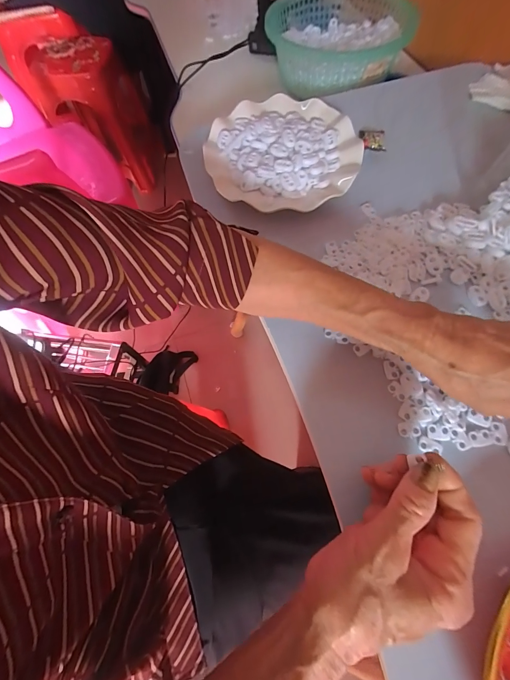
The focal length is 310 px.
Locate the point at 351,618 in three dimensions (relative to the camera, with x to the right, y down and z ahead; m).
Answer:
(0.050, 0.143, 0.165)

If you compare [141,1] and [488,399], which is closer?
[488,399]

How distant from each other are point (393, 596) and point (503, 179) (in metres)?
0.387

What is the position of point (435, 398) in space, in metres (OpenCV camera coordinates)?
(0.155, 0.049, 0.265)

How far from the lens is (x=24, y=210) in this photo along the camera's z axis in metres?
0.173

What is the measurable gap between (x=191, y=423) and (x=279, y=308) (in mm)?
237

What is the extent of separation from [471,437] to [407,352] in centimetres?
10.5

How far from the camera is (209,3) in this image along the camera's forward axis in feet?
2.281

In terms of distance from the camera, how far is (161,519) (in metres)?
0.351

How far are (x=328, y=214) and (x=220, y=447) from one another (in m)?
0.320

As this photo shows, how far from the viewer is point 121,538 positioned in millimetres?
287

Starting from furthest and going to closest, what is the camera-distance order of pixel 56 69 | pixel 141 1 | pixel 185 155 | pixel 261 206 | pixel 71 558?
1. pixel 56 69
2. pixel 141 1
3. pixel 185 155
4. pixel 261 206
5. pixel 71 558

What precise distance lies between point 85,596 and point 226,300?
0.907 ft

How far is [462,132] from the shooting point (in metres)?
0.396

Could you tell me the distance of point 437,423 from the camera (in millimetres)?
259

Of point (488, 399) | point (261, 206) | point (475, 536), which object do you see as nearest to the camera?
point (475, 536)

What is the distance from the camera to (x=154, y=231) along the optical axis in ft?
0.735

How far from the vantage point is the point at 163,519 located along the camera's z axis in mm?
351

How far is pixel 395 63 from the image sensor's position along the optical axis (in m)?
0.525

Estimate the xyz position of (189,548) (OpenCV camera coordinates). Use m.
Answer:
(-0.070, 0.224, 0.345)

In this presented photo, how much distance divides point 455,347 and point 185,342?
3.122 ft

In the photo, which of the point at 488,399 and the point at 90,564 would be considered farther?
the point at 90,564

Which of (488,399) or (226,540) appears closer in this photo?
(488,399)
